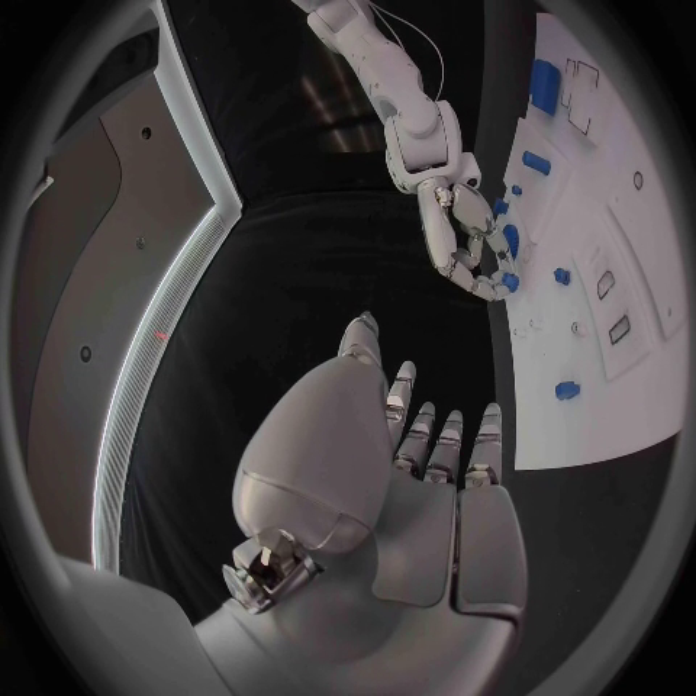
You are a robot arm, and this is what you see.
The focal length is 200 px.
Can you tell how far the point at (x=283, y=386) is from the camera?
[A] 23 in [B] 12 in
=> A
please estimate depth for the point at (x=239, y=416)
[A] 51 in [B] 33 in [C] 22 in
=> C
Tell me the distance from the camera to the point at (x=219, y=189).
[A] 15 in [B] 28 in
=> B
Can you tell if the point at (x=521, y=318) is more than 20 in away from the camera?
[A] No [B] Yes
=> A
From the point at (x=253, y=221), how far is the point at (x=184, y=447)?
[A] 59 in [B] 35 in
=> B
